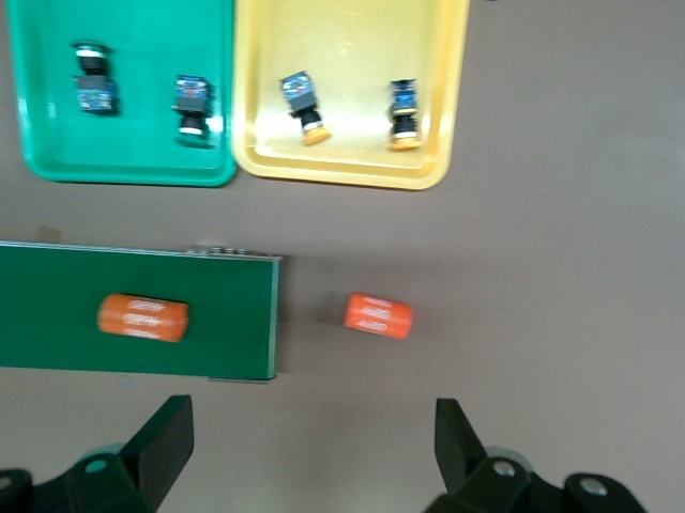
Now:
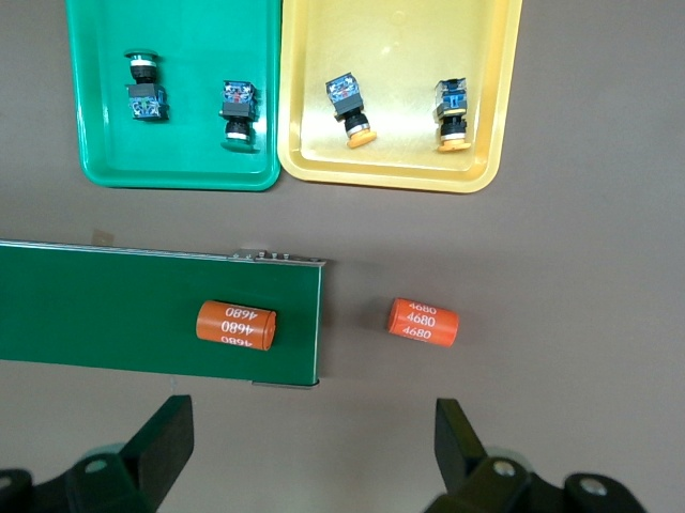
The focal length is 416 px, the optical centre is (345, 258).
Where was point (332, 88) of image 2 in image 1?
[286, 85]
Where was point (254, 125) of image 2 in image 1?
[208, 121]
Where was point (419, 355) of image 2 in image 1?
[374, 348]
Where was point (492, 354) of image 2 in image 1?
[445, 345]
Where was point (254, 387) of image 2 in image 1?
[210, 383]
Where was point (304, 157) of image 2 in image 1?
[259, 153]
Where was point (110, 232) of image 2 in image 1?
[57, 228]
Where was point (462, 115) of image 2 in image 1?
[413, 115]
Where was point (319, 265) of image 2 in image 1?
[275, 260]
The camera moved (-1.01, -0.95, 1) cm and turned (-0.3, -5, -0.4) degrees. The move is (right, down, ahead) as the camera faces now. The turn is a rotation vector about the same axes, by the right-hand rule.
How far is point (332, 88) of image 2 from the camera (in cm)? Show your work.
In image 1: (286, 85)
Lens distortion: small
Corrected for the turn = (286, 85) rotated by (0.3, 5, 0.4) degrees = (324, 84)
Parallax in x = 324 - 332 = -8 px, too small to triangulate
Estimated depth ≈ 47.6 cm
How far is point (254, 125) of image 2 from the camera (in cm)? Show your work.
In image 1: (208, 121)
Lens distortion: small
Corrected for the turn = (208, 121) rotated by (0.3, 5, 0.4) degrees = (248, 121)
Parallax in x = 248 - 254 = -6 px, too small to triangulate
Estimated depth ≈ 51.7 cm
